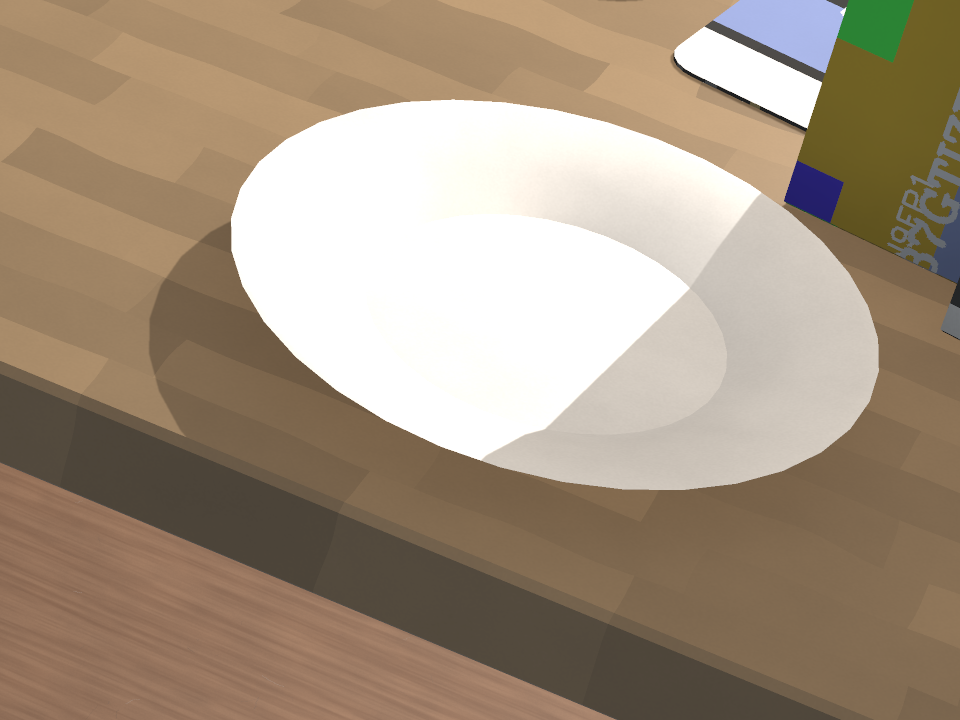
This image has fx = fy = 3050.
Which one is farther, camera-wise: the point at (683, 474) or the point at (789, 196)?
the point at (789, 196)
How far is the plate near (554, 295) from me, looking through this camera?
780 millimetres
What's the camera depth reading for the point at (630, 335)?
772 millimetres
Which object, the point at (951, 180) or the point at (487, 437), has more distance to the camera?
the point at (951, 180)
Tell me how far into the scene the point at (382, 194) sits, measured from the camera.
791 millimetres
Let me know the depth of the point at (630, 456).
717 millimetres
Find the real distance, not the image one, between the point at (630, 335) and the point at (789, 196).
95 millimetres
